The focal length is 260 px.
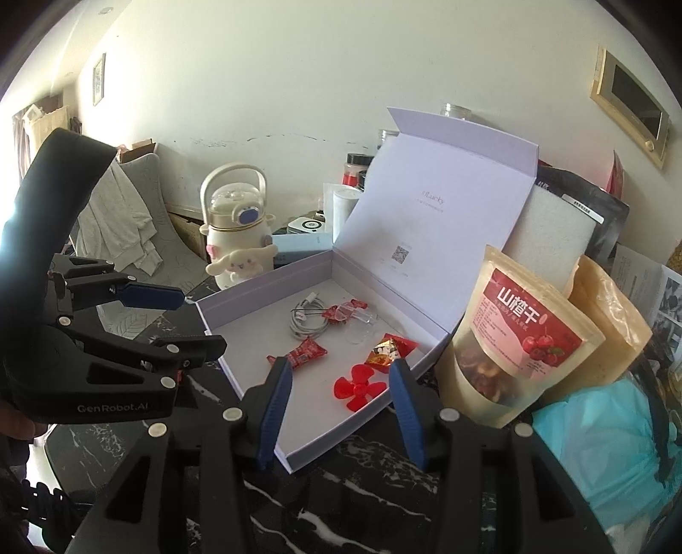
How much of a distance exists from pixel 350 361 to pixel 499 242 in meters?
0.227

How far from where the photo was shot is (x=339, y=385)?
260 millimetres

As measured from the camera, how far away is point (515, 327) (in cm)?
19.3

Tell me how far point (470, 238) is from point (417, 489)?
0.920ft

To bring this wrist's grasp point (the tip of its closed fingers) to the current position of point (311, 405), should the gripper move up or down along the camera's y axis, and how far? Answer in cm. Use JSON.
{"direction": "down", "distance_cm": 8.3}

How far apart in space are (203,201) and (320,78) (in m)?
0.432

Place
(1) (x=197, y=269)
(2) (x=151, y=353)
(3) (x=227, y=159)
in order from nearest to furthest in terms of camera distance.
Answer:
(2) (x=151, y=353) → (3) (x=227, y=159) → (1) (x=197, y=269)

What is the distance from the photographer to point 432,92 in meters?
0.378

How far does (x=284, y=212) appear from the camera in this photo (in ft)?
2.316

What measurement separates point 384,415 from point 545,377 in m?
0.174

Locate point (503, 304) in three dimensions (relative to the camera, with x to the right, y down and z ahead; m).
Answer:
(0.148, 0.008, 0.203)

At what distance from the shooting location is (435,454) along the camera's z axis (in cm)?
6.5

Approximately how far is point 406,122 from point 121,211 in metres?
0.897

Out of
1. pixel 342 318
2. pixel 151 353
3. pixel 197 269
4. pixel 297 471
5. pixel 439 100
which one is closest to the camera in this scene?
pixel 151 353

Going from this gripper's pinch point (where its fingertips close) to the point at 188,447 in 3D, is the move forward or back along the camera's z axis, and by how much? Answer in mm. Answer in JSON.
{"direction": "back", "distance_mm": 67}

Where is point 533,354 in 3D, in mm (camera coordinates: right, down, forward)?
(171, 52, 180)

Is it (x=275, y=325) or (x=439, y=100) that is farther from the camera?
(x=439, y=100)

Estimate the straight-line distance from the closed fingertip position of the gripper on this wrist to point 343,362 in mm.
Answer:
188

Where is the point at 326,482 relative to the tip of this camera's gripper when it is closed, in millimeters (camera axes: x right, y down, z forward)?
(-13, 142, 75)

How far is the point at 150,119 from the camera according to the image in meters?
0.730

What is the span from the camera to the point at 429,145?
319 millimetres

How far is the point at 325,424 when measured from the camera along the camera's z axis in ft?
0.821

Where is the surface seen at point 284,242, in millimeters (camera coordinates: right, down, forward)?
(-102, -97, 473)

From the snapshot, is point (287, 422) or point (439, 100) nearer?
point (287, 422)

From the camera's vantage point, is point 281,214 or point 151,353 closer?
point 151,353

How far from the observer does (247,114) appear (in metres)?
0.573

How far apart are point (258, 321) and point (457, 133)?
371 mm
